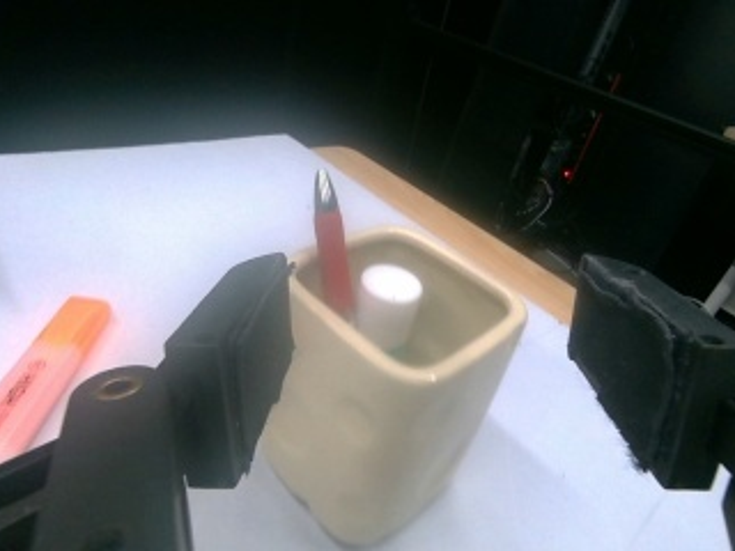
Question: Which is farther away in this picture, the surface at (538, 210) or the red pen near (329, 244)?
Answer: The surface at (538, 210)

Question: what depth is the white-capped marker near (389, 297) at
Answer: Approximately 0.193 meters

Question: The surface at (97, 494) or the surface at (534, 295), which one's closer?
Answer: The surface at (97, 494)

